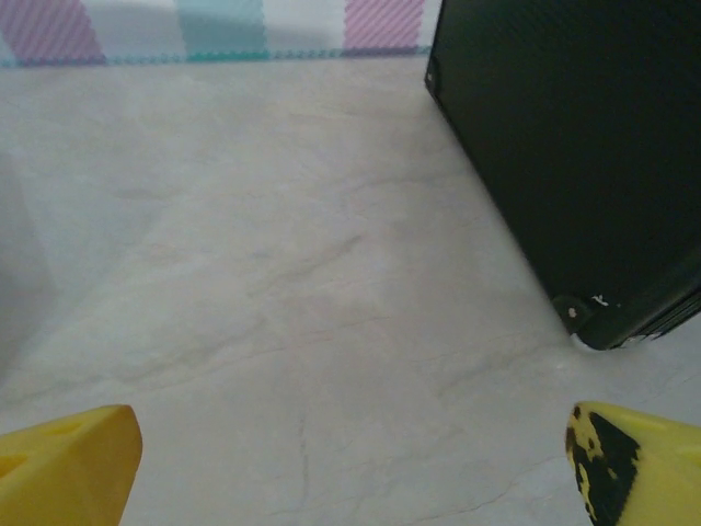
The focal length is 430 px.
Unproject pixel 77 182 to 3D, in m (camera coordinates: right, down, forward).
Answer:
(-0.216, -0.066, 0.343)

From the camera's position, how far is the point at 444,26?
0.37 meters

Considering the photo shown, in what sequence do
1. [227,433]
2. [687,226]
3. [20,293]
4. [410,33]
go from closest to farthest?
1. [687,226]
2. [227,433]
3. [20,293]
4. [410,33]

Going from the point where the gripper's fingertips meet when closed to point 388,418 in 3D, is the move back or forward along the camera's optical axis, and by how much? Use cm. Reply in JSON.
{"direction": "forward", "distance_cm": 15.7}

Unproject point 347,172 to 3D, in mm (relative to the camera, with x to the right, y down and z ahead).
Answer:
(2, -78, 365)

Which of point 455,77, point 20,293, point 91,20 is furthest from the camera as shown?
point 91,20

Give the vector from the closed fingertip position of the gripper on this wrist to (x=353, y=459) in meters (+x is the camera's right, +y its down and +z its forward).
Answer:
(0.003, 0.073, 0.144)

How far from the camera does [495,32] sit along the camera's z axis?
295mm

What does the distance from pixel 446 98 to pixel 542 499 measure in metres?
0.32

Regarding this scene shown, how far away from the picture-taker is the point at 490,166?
0.34 m

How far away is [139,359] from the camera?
0.26 metres

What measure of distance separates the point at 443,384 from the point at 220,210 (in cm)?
20.6

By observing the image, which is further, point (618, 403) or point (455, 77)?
point (455, 77)

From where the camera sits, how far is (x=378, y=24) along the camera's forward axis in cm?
48.1

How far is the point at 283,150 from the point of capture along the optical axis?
377mm

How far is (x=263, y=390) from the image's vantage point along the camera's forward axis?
10.06 inches

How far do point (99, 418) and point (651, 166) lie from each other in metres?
0.23

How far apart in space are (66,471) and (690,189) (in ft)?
0.76

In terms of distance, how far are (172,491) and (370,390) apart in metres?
0.12

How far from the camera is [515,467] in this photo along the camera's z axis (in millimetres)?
238

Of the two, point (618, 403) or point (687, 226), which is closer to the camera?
point (687, 226)

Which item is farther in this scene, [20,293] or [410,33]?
[410,33]

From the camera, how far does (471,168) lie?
1.237ft

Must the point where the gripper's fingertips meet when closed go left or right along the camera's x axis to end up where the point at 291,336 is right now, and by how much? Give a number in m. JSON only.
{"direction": "left", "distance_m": 0.036}

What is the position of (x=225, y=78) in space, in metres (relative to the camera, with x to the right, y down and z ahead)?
(-0.122, -0.189, 0.436)

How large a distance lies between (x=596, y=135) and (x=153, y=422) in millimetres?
288

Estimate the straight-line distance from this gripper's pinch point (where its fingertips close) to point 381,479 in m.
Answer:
0.16
